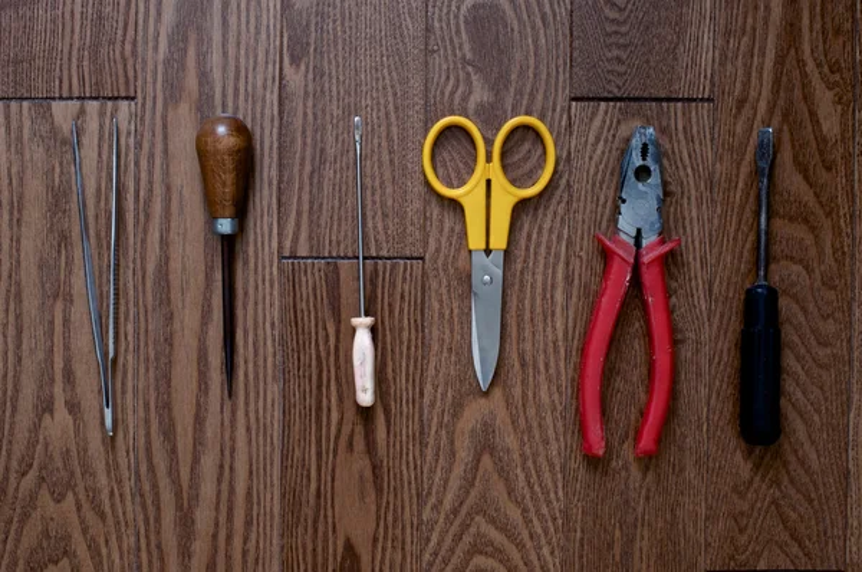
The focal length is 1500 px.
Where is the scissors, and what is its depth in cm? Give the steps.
Position in the image: (483, 230)
Opposite edges: (474, 124), (483, 388)
Apparent span = sqrt((483 - 474)**2 + (388 - 124)**2) = 264 px
Actual span ~ 14.8 cm
Distance = focal length * actual span / apparent span = 1500 * 14.8 / 264 = 84.1 cm
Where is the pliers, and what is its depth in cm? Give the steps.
Position in the image: (617, 285)
Opposite edges: (602, 454), (645, 127)
Apparent span = sqrt((645 - 602)**2 + (454 - 127)**2) = 330 px
Actual span ~ 18.3 cm
Distance = focal length * actual span / apparent span = 1500 * 18.3 / 330 = 83.2 cm
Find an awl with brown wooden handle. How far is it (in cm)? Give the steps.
Position in the image: (224, 199)
Opposite edges: (224, 115), (227, 394)
Apparent span = sqrt((227 - 224)**2 + (394 - 115)**2) = 279 px
Actual span ~ 15.4 cm
Distance = focal length * actual span / apparent span = 1500 * 15.4 / 279 = 82.8 cm
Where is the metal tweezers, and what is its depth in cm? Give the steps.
Position in the image: (92, 279)
Opposite edges: (75, 124), (109, 434)
Apparent span = sqrt((109 - 75)**2 + (434 - 124)**2) = 312 px
Actual span ~ 17.7 cm
Distance = focal length * actual span / apparent span = 1500 * 17.7 / 312 = 85.1 cm
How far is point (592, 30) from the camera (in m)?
0.849
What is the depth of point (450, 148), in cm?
85.0
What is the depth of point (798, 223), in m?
0.852
